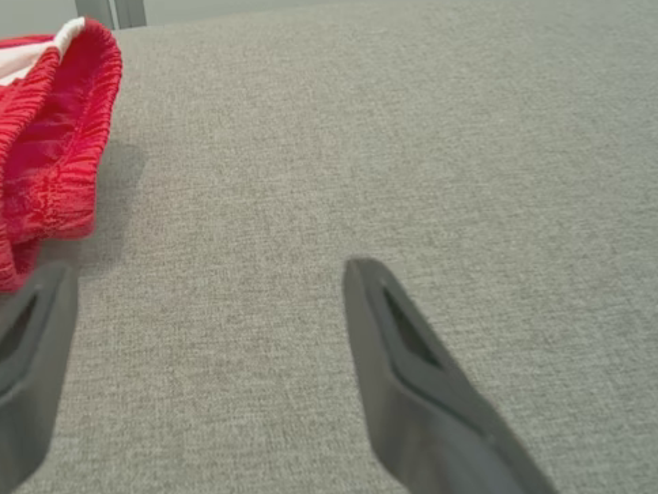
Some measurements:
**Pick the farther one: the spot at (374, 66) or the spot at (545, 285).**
spot at (374, 66)

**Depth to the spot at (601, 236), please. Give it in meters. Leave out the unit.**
0.261

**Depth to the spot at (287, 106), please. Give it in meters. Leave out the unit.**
0.325

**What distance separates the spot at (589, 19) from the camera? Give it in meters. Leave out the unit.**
0.414

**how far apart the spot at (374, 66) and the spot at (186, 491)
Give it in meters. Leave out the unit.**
0.251

